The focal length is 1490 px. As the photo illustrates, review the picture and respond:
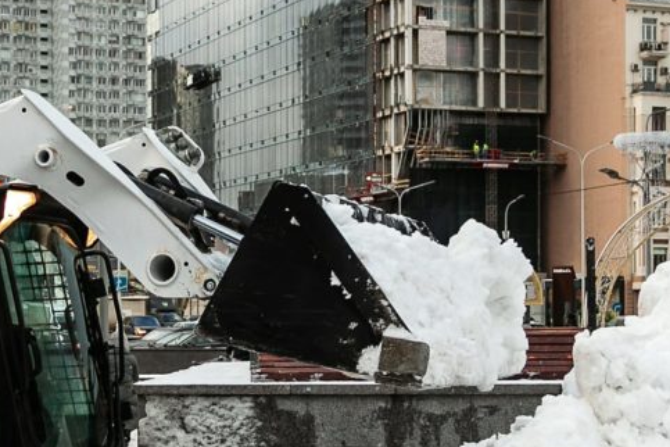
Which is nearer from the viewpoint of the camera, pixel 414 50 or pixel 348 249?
pixel 348 249

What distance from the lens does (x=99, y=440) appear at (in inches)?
266

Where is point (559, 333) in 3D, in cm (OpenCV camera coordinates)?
(182, 90, 1222)

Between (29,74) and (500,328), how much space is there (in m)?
43.9

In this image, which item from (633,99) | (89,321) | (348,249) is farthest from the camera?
(633,99)

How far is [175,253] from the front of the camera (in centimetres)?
607

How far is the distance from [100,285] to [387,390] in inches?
112

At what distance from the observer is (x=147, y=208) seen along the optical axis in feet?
20.2

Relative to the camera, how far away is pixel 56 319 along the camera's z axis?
6.63m

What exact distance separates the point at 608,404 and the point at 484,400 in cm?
296

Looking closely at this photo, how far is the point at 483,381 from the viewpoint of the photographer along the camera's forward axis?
20.5 ft

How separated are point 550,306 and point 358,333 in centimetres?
1600

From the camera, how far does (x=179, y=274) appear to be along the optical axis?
603 centimetres

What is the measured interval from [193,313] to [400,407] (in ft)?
7.39

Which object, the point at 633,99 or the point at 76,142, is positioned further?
the point at 633,99

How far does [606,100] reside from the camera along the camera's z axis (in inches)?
3160

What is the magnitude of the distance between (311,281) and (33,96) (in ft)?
4.77

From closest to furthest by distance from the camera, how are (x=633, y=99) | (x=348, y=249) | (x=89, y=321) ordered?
(x=348, y=249)
(x=89, y=321)
(x=633, y=99)

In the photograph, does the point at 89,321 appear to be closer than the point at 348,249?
No

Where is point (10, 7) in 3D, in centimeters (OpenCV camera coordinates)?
(-943, -626, 4340)

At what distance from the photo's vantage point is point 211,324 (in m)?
5.80

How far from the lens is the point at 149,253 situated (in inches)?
241

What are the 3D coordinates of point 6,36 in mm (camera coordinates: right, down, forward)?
(-9487, -5380, 43050)
